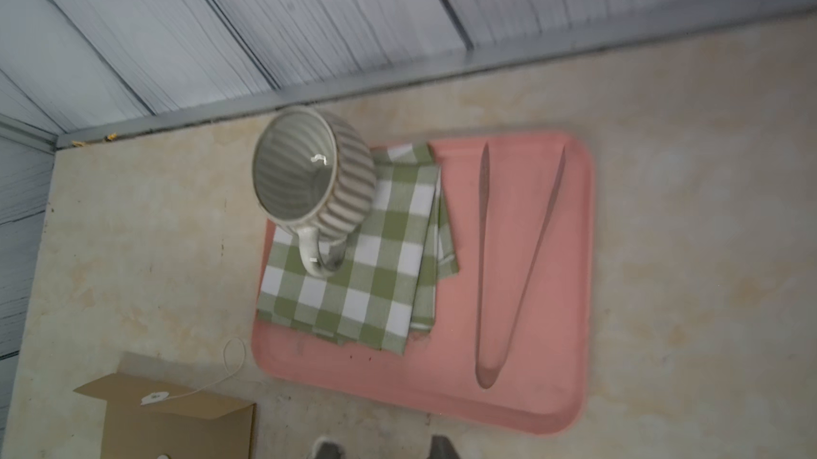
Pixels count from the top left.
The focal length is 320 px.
Counting only the direction the gripper points, the pink tray located at [430, 392] is ahead of the jaw tips by 14 centimetres.
Relative to the gripper, the pink tray located at [430, 392] is on the right.
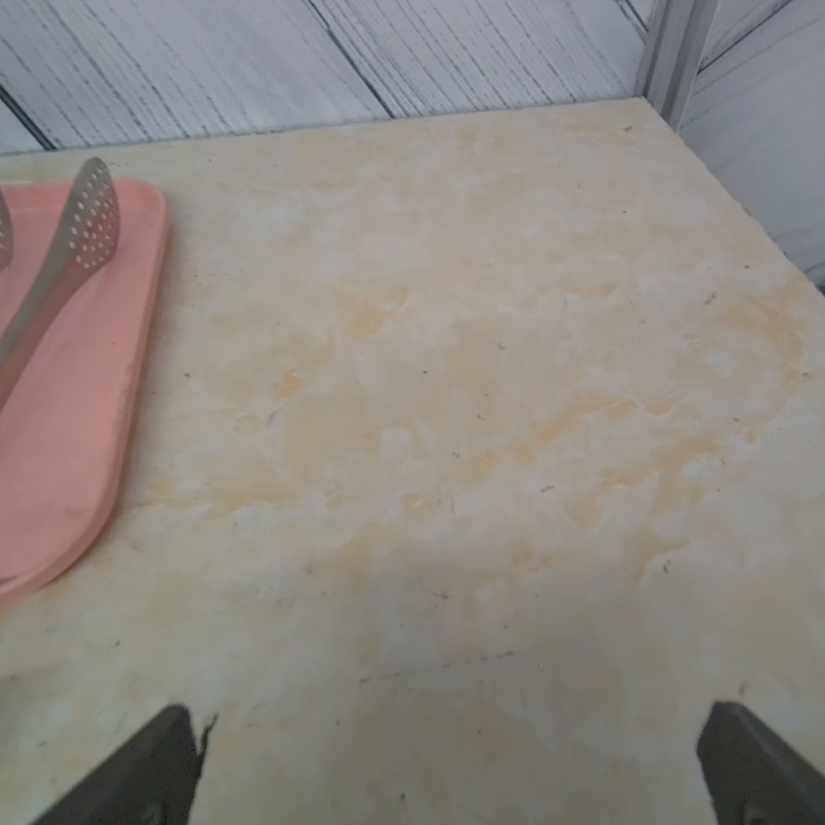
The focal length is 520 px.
Counting only the direction the gripper points, the pink tray located at [61, 538] is ahead of the jaw tips by 7 centimetres.
Relative to the gripper, the pink tray located at [61, 538] is on the left.
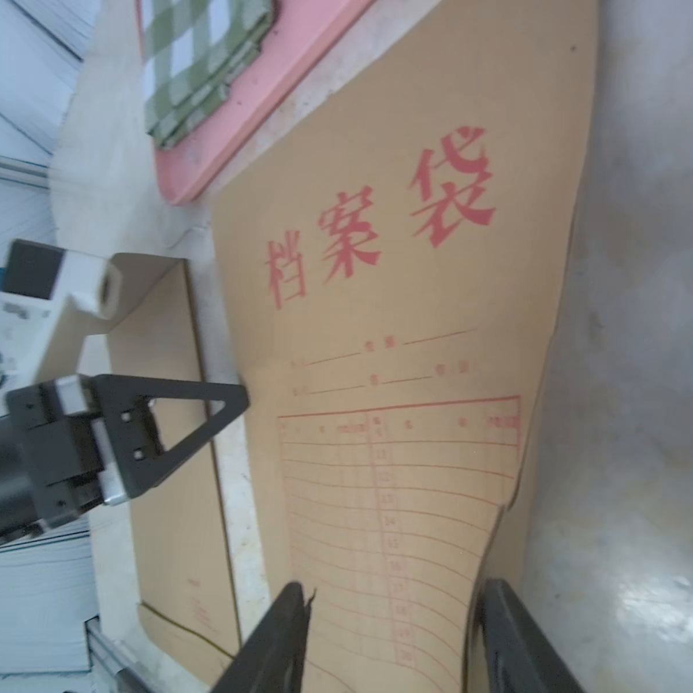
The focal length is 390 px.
Counting only the direction the gripper points, the top sheet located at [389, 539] is ahead of the jaw tips by 6 centimetres.
